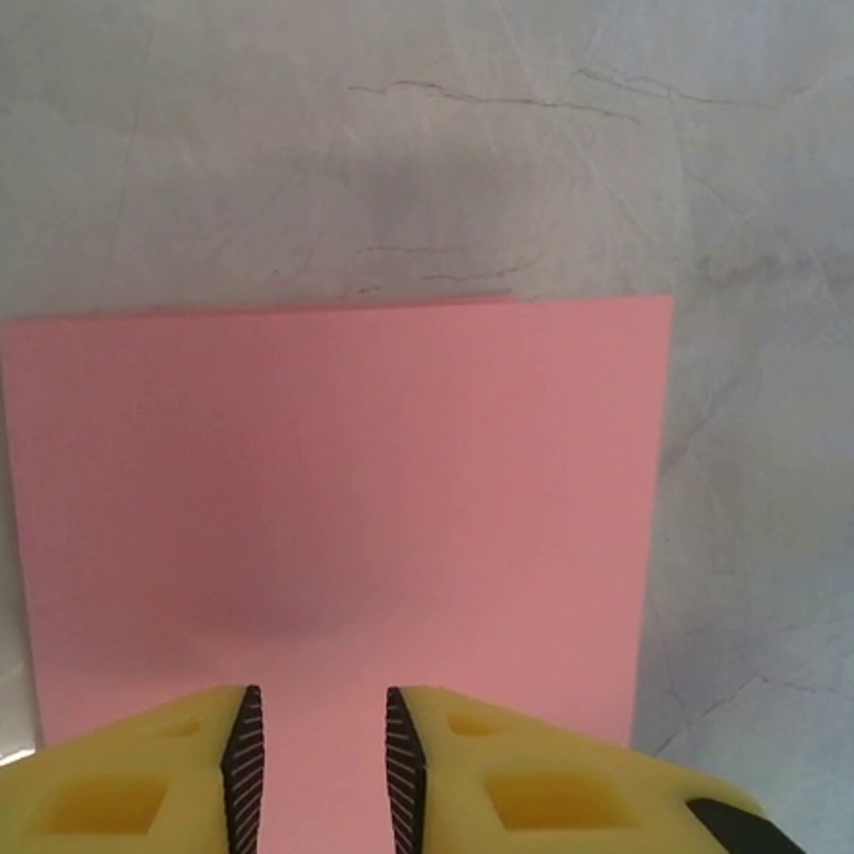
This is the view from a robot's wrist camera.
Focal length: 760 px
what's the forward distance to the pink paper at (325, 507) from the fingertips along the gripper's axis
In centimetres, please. 4.3 cm
